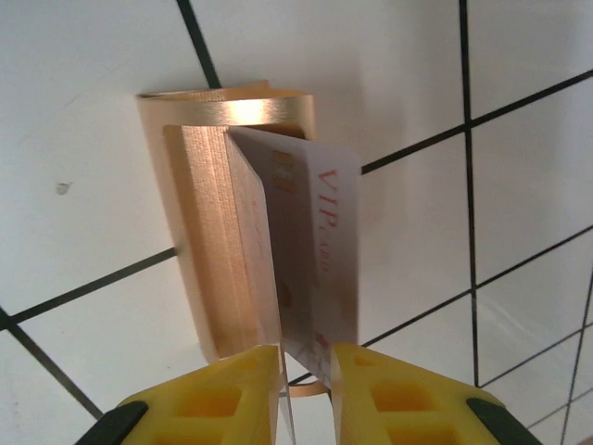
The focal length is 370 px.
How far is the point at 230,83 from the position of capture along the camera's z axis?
0.12m

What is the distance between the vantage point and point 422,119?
15.4 centimetres

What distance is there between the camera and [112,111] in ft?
0.38

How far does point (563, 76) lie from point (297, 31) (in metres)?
0.13

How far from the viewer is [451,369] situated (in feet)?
0.79

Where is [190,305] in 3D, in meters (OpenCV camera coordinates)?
(-0.044, 0.033, 0.152)

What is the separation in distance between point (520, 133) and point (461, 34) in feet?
0.20

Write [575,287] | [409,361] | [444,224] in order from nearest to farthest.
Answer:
[444,224] < [409,361] < [575,287]

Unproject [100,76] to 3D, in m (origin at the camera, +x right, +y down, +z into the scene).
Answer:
(-0.059, -0.045, 0.110)

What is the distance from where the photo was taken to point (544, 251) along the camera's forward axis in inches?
8.75

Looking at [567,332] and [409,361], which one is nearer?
[409,361]

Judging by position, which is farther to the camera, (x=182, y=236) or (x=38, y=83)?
(x=182, y=236)

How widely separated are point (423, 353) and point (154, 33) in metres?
0.21

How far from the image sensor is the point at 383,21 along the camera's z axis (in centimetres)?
13.1

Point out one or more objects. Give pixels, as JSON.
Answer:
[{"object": "card", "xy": [315, 241]}]

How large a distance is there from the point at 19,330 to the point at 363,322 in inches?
5.94

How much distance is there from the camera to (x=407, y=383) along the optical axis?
70mm

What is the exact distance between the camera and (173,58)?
0.374ft
